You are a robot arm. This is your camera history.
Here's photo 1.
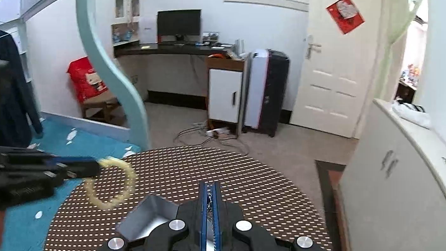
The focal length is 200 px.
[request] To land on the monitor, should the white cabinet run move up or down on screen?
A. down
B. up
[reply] B. up
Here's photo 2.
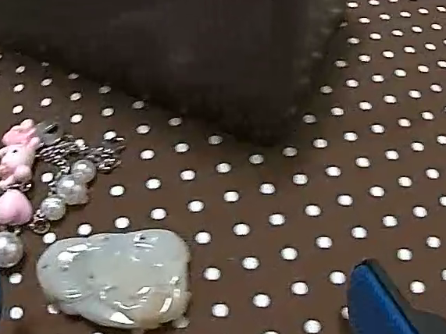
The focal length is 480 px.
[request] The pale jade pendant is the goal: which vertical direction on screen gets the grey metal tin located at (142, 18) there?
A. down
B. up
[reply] A. down
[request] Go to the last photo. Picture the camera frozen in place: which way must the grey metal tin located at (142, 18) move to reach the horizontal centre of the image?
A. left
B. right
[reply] B. right
